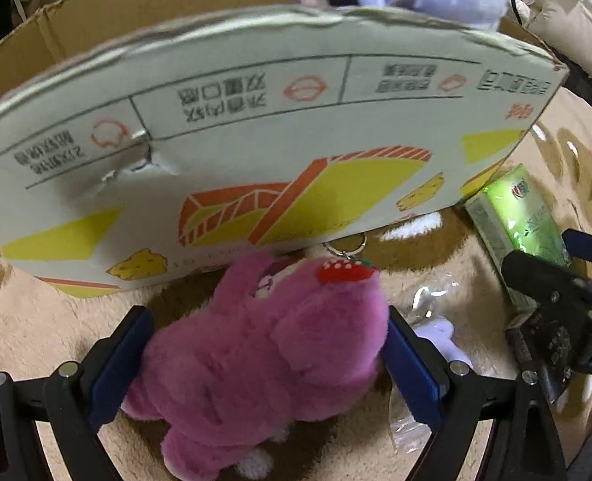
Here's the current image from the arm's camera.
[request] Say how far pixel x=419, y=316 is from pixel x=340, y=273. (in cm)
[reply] 7.1 cm
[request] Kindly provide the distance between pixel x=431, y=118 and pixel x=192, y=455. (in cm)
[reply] 13.9 cm
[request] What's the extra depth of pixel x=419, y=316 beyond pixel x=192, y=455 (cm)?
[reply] 5.3 cm
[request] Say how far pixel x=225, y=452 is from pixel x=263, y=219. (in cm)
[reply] 8.7 cm
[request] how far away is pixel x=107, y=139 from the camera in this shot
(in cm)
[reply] 4.4 cm
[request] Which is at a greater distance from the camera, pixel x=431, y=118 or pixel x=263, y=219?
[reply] Pixel x=263, y=219
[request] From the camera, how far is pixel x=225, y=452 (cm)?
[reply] 8.0 cm
